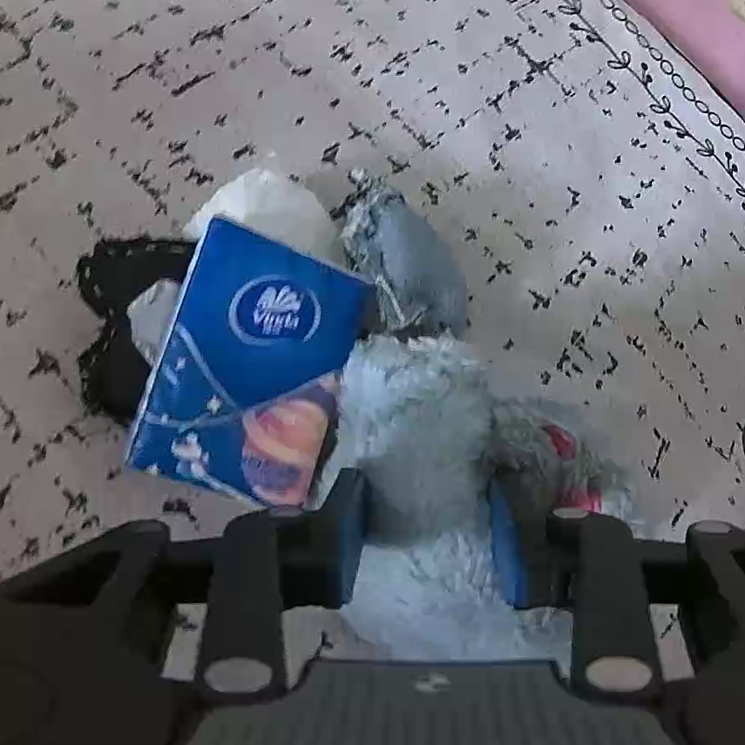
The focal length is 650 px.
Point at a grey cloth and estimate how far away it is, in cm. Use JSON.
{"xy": [390, 242], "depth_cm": 18.9}
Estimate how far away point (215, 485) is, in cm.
15.7
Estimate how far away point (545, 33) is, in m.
0.310
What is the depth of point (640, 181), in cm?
30.3
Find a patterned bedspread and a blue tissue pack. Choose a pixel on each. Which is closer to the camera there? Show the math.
Patterned bedspread: pixel (17, 45), depth ≈ 20.0 cm
Blue tissue pack: pixel (235, 411), depth ≈ 15.9 cm
Depths: 15.9 < 20.0
Closer to the camera: blue tissue pack
